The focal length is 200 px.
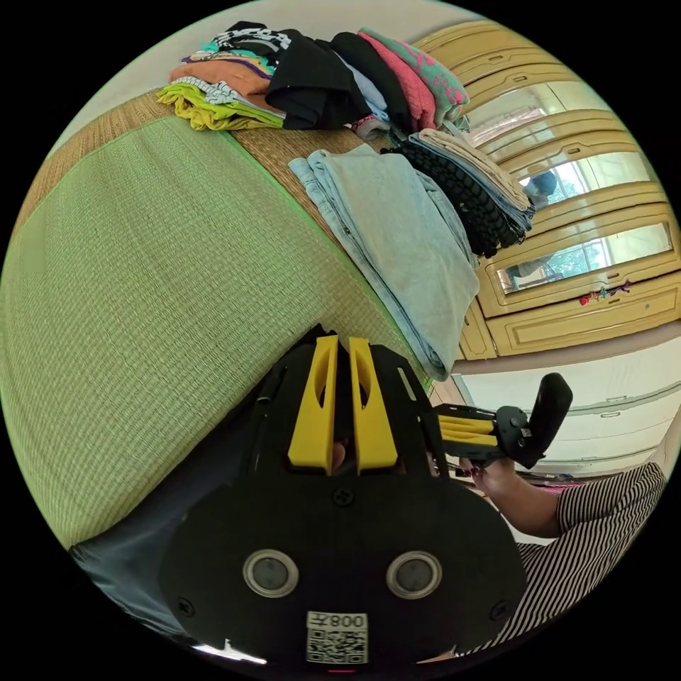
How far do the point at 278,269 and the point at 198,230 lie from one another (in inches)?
5.22

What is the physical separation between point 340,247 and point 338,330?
15.6 centimetres

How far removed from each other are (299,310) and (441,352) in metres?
0.275

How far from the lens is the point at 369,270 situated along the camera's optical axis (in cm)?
34.8

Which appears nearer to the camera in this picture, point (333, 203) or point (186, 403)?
point (186, 403)

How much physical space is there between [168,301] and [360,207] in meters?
0.335

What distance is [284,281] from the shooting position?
0.884 ft

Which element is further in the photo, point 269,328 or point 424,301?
point 424,301

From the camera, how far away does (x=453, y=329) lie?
407 millimetres

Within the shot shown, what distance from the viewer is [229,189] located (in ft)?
0.750

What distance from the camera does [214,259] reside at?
217 mm

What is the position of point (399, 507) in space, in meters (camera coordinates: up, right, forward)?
(-0.045, 0.016, 0.044)

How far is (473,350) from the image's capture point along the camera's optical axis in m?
1.673

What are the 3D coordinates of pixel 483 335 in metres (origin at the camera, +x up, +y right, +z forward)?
(0.106, 1.234, 1.482)

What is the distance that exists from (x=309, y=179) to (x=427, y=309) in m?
0.341

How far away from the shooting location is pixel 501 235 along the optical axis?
1.634 ft

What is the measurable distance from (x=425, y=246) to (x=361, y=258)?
192 mm

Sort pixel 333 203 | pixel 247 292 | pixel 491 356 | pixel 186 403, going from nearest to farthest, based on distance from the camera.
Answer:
pixel 186 403, pixel 247 292, pixel 333 203, pixel 491 356

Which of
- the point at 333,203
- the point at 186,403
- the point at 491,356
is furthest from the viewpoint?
the point at 491,356

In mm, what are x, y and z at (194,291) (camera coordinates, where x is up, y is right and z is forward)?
(68, -183, 200)

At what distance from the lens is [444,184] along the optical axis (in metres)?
0.473

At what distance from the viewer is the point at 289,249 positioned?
0.279m
